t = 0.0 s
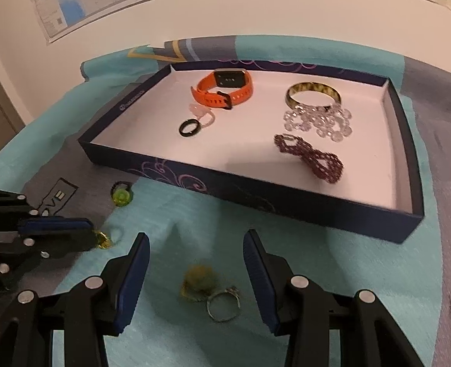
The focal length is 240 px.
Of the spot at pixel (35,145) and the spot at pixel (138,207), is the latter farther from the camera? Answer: no
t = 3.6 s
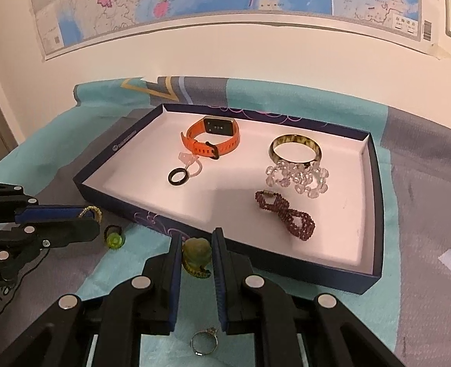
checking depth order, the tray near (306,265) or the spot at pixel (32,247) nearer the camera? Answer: the spot at pixel (32,247)
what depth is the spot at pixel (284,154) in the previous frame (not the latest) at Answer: around 19.1 centimetres
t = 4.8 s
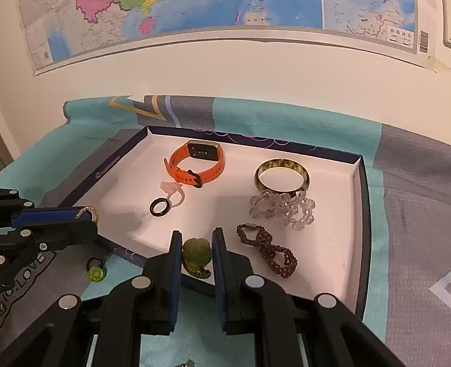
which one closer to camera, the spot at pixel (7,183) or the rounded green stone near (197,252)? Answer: the rounded green stone near (197,252)
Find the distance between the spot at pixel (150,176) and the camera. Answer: around 28.5 centimetres
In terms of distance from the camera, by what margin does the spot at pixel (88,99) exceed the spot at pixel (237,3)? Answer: around 21.0 centimetres
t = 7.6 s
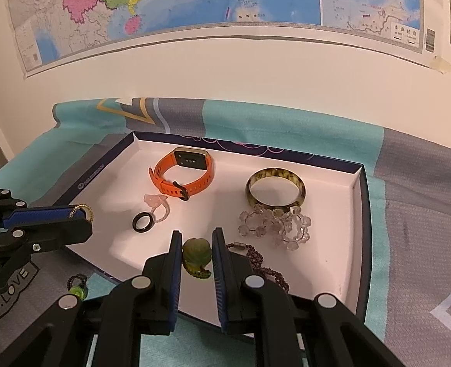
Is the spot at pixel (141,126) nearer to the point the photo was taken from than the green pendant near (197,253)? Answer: no
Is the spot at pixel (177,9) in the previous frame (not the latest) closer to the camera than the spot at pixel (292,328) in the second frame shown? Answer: no
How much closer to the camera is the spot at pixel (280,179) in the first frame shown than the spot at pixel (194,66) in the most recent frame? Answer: 14.0 centimetres
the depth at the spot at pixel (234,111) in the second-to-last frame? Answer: around 34.5 centimetres
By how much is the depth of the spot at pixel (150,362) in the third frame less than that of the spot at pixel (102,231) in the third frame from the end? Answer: 7.9 centimetres
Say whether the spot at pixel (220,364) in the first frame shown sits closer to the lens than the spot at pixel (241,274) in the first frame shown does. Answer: yes
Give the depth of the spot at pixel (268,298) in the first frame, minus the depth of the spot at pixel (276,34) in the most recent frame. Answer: -16.6 centimetres
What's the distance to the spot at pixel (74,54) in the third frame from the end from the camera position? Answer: around 45.8 centimetres
